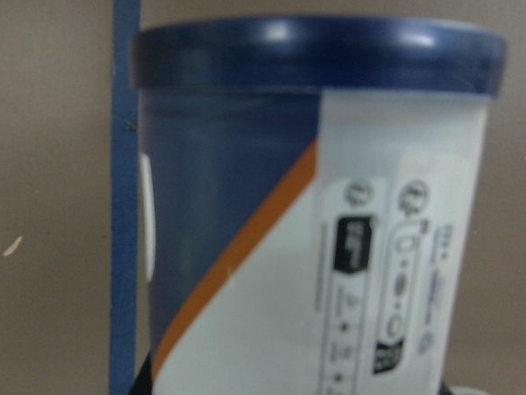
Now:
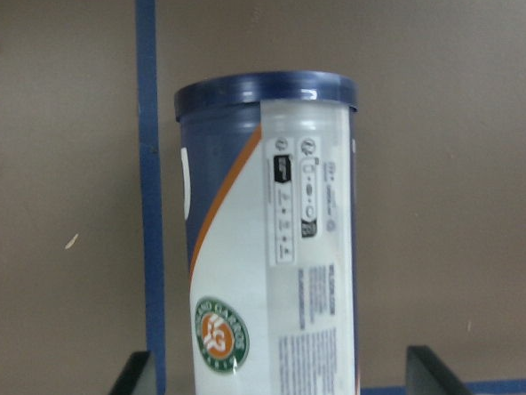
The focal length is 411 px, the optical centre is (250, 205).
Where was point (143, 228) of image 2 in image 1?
[111, 233]
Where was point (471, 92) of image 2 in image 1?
out of view
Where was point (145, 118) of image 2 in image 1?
[121, 82]
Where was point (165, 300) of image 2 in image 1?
[137, 331]
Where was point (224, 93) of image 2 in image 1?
moved
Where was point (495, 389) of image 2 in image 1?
out of view
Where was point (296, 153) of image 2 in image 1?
moved
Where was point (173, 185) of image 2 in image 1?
hidden
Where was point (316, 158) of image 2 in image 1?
moved
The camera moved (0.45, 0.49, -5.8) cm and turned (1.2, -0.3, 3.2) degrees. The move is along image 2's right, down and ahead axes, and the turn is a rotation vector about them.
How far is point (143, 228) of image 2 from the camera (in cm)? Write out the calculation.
Match in image 1: (111, 233)
Lens distortion: small
Corrected for the turn = (111, 233) rotated by (-1.2, 0.3, -3.2) degrees = (115, 249)
Parallax in x = 115 - 143 = -28 px
Pixels from centre = 115 - 250 = -135 px
Depth = (focal length * move right - pixels from centre * move ahead) / parallax = (411 * 0.45 - (-135) * (-5.8)) / (-28) = (184.95 - 783) / (-28) = -598.05 / (-28) = 21.4 cm
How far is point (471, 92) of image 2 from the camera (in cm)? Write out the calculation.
Match in image 1: out of view, so can't triangulate
Depth ≈ 22.3 cm
